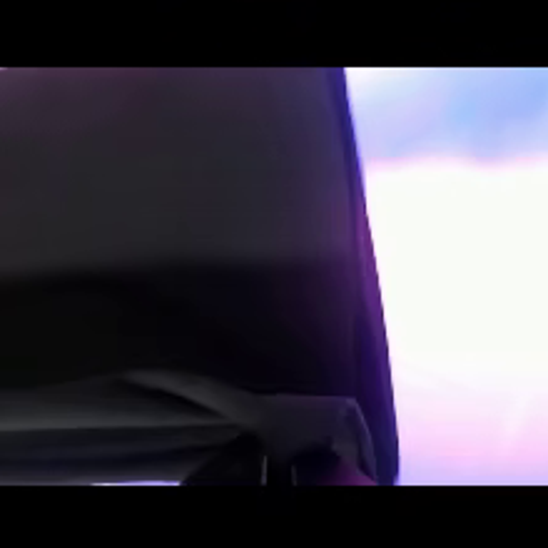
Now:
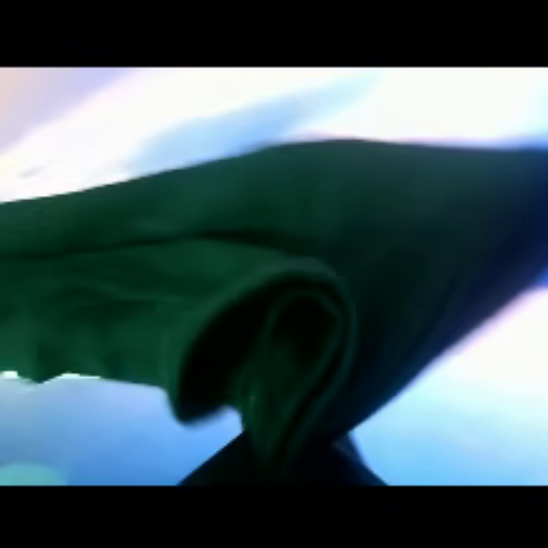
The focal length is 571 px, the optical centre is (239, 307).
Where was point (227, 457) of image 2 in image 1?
on the gripper
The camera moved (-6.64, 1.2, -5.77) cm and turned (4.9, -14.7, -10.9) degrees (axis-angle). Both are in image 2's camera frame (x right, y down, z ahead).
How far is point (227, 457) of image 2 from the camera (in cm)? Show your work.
Match in image 1: it moves with the camera, so can't triangulate
Depth by eye ≈ 15.4 cm
